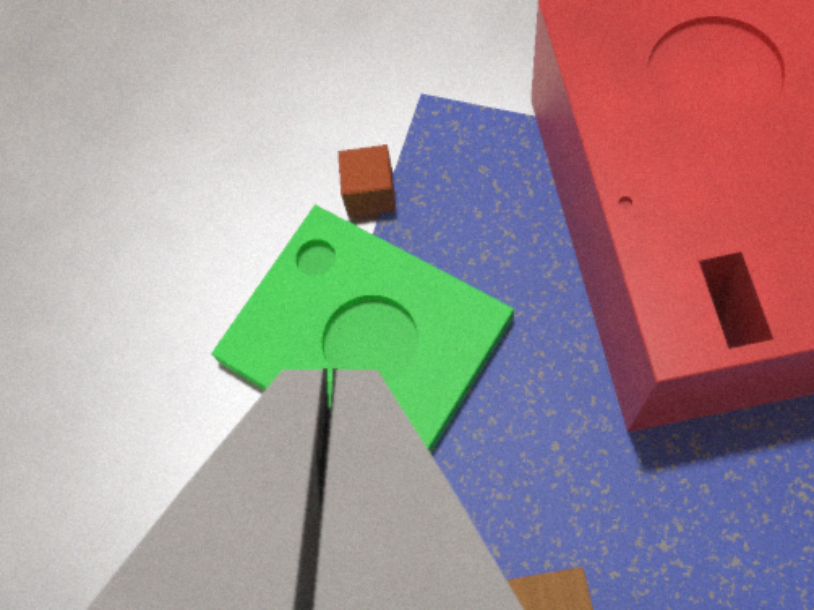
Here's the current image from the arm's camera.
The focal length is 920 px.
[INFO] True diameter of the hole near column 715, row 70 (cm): 5
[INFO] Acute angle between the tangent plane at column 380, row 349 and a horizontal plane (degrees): 0
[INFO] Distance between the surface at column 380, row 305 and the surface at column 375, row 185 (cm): 6
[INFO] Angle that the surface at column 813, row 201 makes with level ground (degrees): 0
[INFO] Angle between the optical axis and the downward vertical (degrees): 22
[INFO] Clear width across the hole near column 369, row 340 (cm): 4
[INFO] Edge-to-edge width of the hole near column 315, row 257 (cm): 2
